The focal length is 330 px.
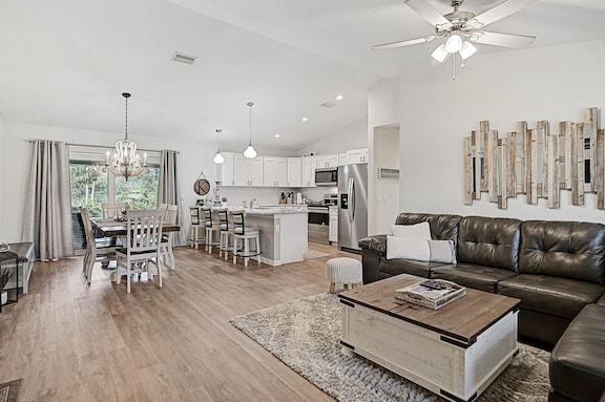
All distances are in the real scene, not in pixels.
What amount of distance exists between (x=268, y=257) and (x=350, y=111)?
12.2 feet

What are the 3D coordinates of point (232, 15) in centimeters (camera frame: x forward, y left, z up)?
(334, 72, 192)

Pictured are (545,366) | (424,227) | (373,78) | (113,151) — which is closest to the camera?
(545,366)

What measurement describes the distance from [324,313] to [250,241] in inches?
116

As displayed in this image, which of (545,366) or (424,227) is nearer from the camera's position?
(545,366)

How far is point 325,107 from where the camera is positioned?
6.81 m

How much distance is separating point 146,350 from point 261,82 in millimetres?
4119

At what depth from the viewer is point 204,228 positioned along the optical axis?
754 cm

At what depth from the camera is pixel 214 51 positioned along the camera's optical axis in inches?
167

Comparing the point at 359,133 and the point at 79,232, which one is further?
the point at 359,133

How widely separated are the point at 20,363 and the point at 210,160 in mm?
6084

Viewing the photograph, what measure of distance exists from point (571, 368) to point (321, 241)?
6.37 m

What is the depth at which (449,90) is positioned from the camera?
171 inches

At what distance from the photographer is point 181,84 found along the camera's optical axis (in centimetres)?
501

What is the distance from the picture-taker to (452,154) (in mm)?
4343

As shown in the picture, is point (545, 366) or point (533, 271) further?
point (533, 271)

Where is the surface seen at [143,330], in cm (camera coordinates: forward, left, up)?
(298, 146, -118)

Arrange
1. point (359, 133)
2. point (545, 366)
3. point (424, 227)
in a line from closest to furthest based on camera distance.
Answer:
point (545, 366) → point (424, 227) → point (359, 133)

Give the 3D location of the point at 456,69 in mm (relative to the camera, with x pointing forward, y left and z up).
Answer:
(4206, -1940, 1663)

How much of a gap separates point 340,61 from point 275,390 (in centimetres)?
417

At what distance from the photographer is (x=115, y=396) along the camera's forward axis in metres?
2.03

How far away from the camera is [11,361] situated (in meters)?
2.41

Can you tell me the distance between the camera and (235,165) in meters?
8.19
